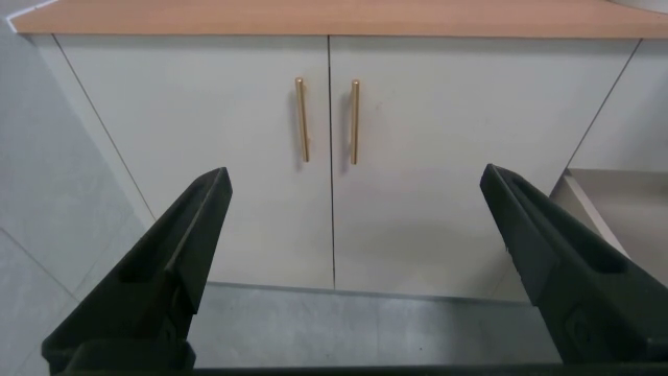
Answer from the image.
Along the viewing direction, how far away is point (488, 80)? Answer: about 486 millimetres
which one is more distant point (318, 269) or point (394, 32) Answer: point (318, 269)
Looking at this photo, is point (333, 25) or point (518, 118) farther from where the picture was taken? Answer: point (518, 118)
Which one is less deep in the scene, point (271, 18) or point (293, 318)? Answer: point (271, 18)
